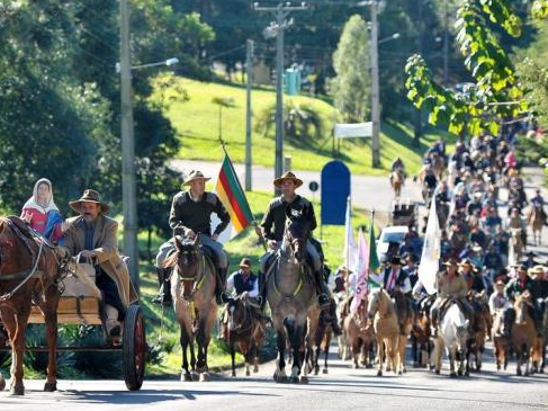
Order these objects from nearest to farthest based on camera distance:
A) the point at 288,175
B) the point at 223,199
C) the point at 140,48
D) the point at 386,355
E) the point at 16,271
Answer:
the point at 16,271
the point at 288,175
the point at 223,199
the point at 386,355
the point at 140,48

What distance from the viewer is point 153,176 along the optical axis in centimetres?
6014

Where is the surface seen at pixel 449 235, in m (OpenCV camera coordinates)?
(5.62, 0.97, 51.59)

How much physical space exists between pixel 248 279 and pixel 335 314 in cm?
222

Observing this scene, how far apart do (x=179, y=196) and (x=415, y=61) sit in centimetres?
429

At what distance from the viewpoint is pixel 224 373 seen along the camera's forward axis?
29561 millimetres

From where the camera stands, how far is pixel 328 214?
43354mm

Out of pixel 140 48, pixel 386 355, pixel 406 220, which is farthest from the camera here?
pixel 140 48

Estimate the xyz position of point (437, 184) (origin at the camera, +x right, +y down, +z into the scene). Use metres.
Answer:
(6.22, -0.82, 61.52)

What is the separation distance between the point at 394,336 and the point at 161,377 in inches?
254

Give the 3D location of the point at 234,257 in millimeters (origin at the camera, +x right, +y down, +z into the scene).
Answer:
(-1409, 1852, 57633)

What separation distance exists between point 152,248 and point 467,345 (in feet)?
109

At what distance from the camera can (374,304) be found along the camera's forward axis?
101 feet

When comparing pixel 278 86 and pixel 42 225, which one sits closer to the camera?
pixel 42 225

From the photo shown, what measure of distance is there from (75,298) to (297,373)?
4671 millimetres

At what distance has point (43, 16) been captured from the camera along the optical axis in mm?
50074

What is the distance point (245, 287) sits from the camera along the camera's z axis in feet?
101

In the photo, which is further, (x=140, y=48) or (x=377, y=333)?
(x=140, y=48)

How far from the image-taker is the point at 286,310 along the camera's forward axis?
21.4 metres

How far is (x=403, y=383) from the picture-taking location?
24411 millimetres

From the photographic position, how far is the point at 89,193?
1819 centimetres

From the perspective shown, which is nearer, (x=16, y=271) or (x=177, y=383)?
(x=16, y=271)

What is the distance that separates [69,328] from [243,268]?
19.6 feet
